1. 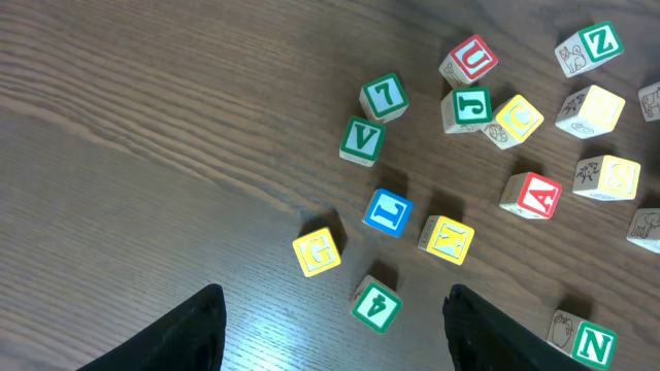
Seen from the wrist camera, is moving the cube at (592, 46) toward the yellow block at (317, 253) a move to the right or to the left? left
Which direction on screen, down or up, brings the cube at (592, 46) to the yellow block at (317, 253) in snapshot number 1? down
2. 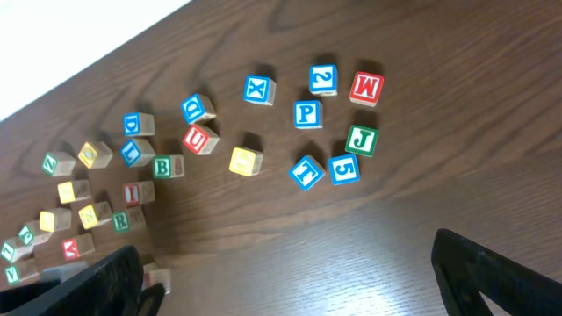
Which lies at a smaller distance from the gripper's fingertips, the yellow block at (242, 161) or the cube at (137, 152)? yellow block
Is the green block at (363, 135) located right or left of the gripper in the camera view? right
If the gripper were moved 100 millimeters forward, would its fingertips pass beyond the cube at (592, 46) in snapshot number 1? No
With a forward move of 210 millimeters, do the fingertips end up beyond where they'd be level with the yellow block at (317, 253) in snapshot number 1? Yes
